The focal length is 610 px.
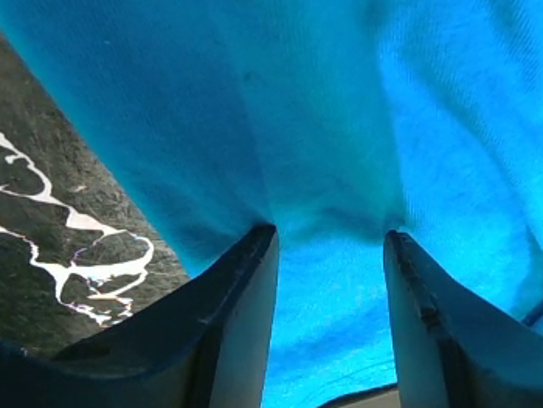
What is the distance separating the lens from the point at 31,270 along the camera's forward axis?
5.72 inches

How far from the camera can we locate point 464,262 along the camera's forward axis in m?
0.17

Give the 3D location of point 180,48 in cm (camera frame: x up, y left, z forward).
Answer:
(2.5, 1.5, 9.8)

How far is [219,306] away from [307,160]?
4.2 centimetres

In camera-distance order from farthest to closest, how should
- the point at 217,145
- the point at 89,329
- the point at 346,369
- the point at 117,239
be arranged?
the point at 346,369 → the point at 89,329 → the point at 117,239 → the point at 217,145

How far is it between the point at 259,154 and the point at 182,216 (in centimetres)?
2.3

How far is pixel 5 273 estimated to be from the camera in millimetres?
144

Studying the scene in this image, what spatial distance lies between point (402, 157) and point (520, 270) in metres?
0.08

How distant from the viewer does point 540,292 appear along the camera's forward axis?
0.19 meters

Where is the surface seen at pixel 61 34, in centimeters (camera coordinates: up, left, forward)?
(2.5, 3.1, 9.1)

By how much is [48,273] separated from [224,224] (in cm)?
4.4

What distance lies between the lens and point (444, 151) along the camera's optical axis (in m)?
0.13

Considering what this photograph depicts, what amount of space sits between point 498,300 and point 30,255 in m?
0.14

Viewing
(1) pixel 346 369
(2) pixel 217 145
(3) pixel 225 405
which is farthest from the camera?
(1) pixel 346 369

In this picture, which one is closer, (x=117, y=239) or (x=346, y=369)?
(x=117, y=239)

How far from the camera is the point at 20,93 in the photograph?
0.10 meters

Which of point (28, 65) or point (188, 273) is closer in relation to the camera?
point (28, 65)

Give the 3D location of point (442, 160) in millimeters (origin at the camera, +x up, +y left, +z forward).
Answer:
(10, -39, 133)

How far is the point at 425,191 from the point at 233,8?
0.230 ft

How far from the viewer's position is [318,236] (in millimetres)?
150

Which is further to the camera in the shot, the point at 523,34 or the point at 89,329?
the point at 89,329

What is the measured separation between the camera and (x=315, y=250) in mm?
155

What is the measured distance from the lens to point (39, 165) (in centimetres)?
11.7
